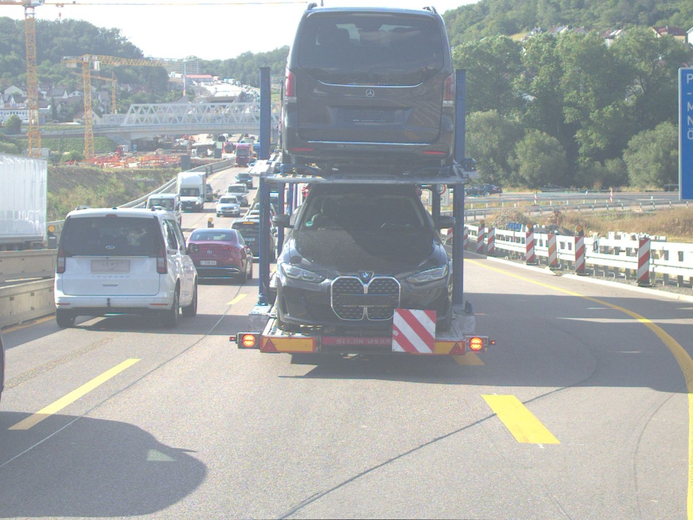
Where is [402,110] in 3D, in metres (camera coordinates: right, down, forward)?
(0.58, -1.52, 15.22)

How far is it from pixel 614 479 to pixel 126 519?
10.0 ft

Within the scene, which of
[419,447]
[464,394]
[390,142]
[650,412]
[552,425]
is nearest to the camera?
[419,447]

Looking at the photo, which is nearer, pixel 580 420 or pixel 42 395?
pixel 580 420

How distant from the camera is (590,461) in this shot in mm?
9805

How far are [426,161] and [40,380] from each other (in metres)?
4.76

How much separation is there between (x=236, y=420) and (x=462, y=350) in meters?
3.82

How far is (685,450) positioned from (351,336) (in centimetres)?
639

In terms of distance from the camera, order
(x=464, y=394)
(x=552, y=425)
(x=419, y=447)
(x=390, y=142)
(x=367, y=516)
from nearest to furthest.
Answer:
(x=367, y=516) → (x=419, y=447) → (x=552, y=425) → (x=464, y=394) → (x=390, y=142)

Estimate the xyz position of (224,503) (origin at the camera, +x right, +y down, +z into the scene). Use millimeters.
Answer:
(-662, 1315, 8071)

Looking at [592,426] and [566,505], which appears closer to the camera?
[566,505]

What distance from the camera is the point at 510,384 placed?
558 inches

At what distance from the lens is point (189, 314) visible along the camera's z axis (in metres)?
22.5

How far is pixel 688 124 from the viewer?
110ft

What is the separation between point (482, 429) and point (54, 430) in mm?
3178

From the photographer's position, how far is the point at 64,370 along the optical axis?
50.7ft

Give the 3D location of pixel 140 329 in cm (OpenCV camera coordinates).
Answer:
(-301, 101, 2168)

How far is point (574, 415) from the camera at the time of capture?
12184 millimetres

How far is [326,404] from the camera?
41.4ft

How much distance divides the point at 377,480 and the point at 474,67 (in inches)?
395

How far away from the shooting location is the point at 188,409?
12.2m

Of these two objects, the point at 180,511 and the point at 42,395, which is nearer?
the point at 180,511

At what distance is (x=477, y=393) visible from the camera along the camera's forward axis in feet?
46.2
